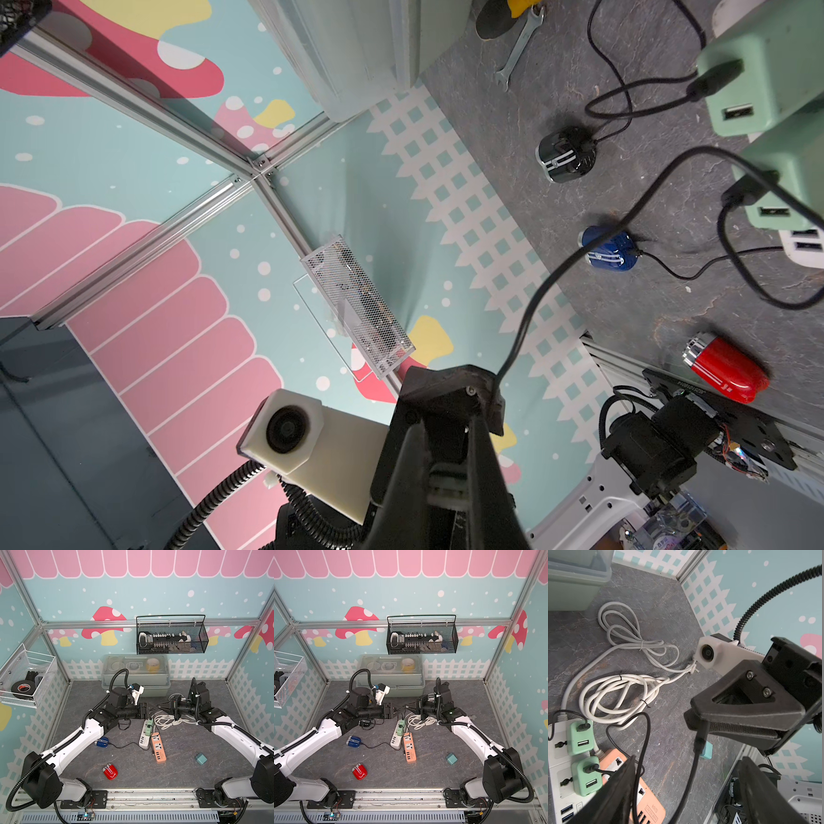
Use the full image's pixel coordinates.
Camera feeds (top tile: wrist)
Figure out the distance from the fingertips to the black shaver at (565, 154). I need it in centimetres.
about 33.3 centimetres
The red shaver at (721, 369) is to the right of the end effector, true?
yes
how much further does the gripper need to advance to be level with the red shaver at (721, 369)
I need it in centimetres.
about 19.4 centimetres
